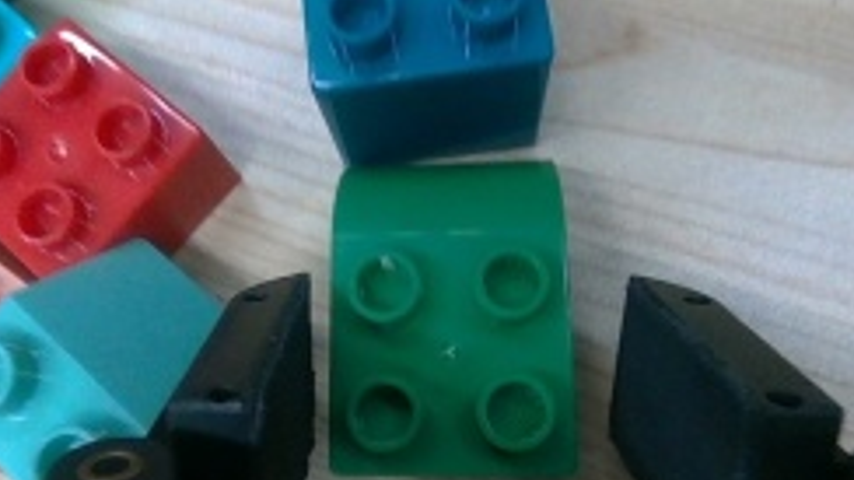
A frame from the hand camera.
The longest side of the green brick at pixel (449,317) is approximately 3.8 centimeters.
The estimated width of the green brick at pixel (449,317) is 2.6 centimeters.
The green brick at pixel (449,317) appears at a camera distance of 8.6 centimeters.
